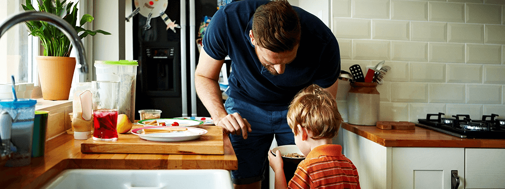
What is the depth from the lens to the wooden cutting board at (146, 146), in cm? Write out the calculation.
Opposite edges: (75, 141), (223, 142)
Actual span across the line of sight ≈ 40.1 cm
Span in the image = sqrt((223 - 75)^2 + (142 - 141)^2) = 148 px
Focal length ≈ 350 px
Depth = focal length * actual span / span in the image = 350 * 40.1 / 148 = 94.8 cm
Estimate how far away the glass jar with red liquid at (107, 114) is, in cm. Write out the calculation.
Opposite edges: (105, 81), (105, 140)
Actual span across the line of sight ≈ 17.8 cm
Span in the image = 140 - 81 = 59 px
Depth = focal length * actual span / span in the image = 350 * 17.8 / 59 = 105.6 cm
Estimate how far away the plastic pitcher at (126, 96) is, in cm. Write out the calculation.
Opposite edges: (132, 60), (132, 122)
Actual span across the line of sight ≈ 25.0 cm
Span in the image = 122 - 60 = 62 px
Depth = focal length * actual span / span in the image = 350 * 25.0 / 62 = 141.1 cm
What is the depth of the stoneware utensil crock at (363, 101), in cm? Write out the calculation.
Opposite edges: (363, 82), (363, 125)
Actual span across the line of sight ≈ 23.4 cm
Span in the image = 125 - 82 = 43 px
Depth = focal length * actual span / span in the image = 350 * 23.4 / 43 = 190.5 cm
